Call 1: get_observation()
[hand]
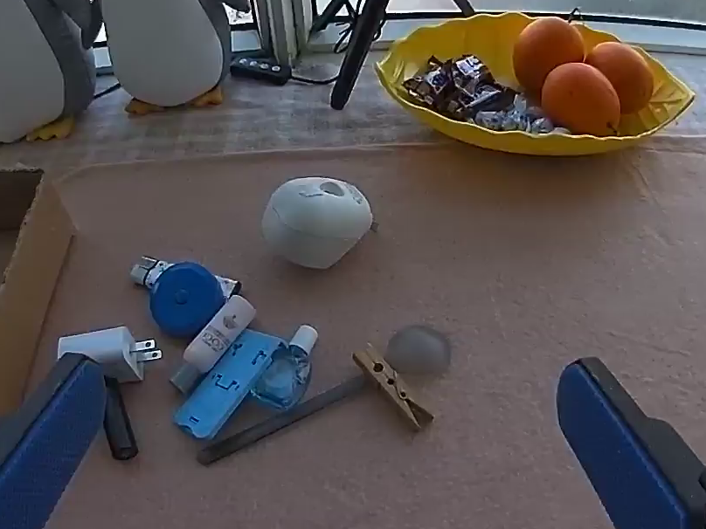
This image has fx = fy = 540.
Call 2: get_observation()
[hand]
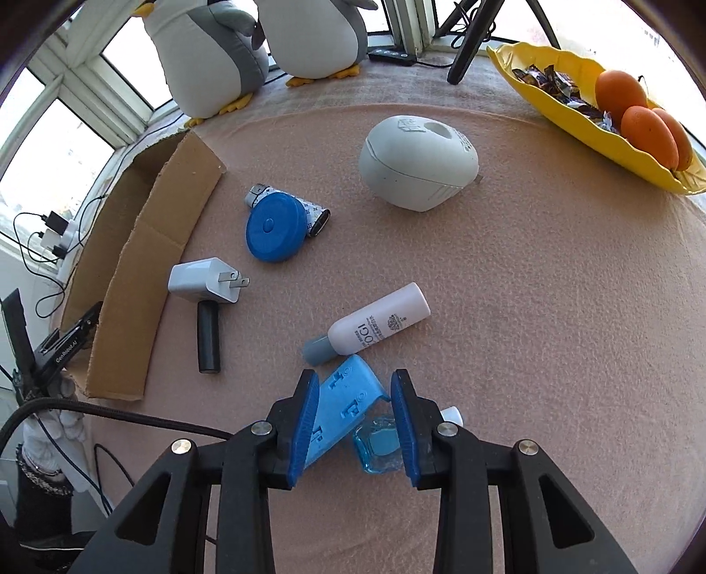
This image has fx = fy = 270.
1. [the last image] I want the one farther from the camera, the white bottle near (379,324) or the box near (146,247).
the box
